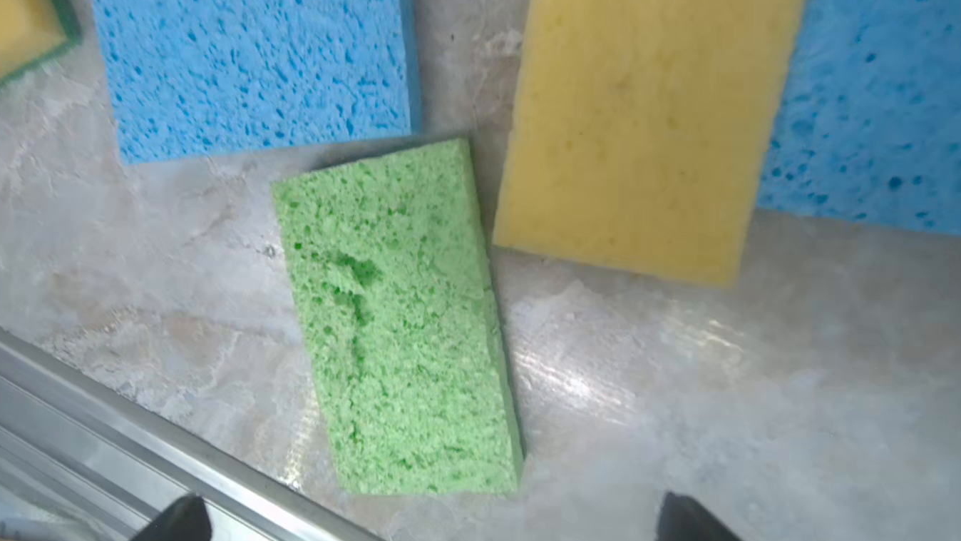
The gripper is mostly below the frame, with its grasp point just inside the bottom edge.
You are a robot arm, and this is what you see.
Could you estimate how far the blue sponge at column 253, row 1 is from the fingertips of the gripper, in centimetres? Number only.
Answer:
16.4
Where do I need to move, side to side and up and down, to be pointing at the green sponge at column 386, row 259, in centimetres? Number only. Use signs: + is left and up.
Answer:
[2.1, 0.8]
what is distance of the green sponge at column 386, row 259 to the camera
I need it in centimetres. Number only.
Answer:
17.2
